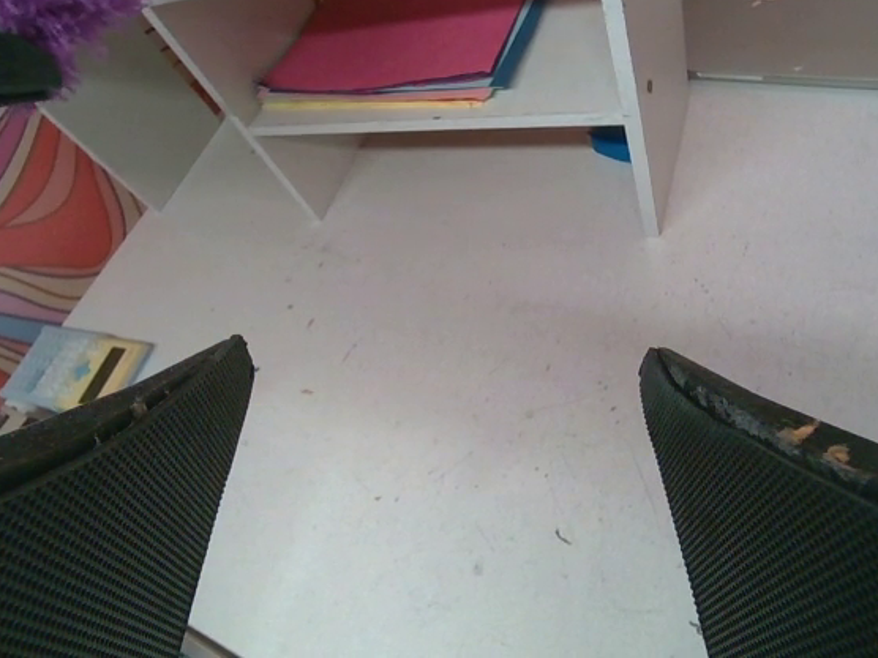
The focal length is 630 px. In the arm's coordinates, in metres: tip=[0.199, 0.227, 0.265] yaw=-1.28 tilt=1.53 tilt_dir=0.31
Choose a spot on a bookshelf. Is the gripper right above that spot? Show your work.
Bookshelf: at (616, 82)
Where the gripper would land: (622, 583)
Offset right in the picture ≈ 0.055 m
Offset up in the picture ≈ 0.257 m
Picture right, in the arm's axes = (cos(yaw), sin(yaw)) = (cos(-1.28), sin(-1.28)) = (0.287, -0.958)
Picture up, in the arm's axes = (-sin(yaw), cos(yaw)) = (0.958, 0.287)
Move = offset right × picture right + offset up × picture up = 0.055 × (0.287, -0.958) + 0.257 × (0.958, 0.287) = (0.262, 0.021) m
New position = tip + move = (0.199, 0.227) + (0.262, 0.021) = (0.461, 0.248) m
Distance to move = √(0.262² + 0.021²) = 0.263 m
Lined up (within 0.02 m)? 0.263 ≥ 0.02, so no
